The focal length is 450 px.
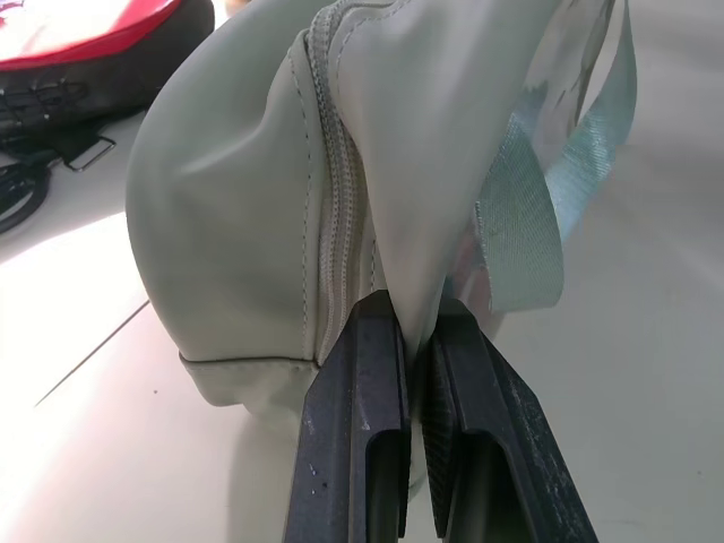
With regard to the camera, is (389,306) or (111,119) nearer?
(389,306)

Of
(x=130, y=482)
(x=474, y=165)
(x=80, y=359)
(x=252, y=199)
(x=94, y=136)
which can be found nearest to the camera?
(x=474, y=165)

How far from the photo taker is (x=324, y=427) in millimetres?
62

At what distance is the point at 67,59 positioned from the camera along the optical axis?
292 millimetres

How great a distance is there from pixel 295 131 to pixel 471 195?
42mm

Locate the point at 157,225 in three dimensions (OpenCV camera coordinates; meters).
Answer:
(-0.049, -0.012, 0.106)

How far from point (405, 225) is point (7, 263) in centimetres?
30.6

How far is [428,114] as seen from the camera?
7.4 centimetres

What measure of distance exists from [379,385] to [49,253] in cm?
29.3

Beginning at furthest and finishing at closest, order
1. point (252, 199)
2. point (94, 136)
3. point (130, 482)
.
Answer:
point (94, 136) > point (130, 482) > point (252, 199)

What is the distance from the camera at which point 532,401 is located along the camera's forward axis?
66 millimetres

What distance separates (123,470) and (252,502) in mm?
62

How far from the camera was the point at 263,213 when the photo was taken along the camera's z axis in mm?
103

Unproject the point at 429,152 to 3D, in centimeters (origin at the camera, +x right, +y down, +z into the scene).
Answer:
(1.1, -2.0, 7.3)

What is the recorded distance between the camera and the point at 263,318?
0.393 ft

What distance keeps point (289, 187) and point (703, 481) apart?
0.197m

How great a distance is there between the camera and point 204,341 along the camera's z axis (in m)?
0.126

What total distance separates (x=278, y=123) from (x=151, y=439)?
17.1cm

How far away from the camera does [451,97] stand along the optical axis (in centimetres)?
7.3

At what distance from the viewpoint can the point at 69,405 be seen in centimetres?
21.4

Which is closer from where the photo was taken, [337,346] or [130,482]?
[337,346]

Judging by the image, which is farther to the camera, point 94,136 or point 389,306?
point 94,136

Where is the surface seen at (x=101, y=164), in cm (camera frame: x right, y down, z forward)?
(-19.2, -8.1, 32.5)
